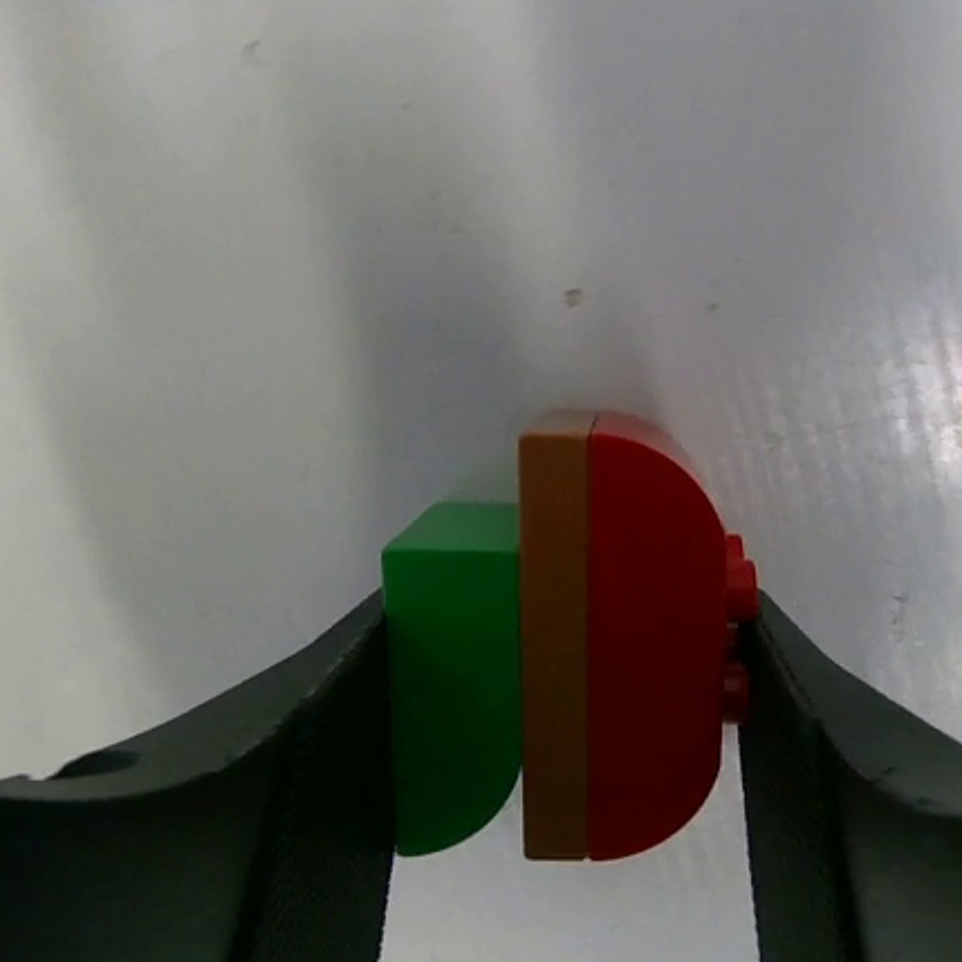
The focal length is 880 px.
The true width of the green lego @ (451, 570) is 0.7 inches.
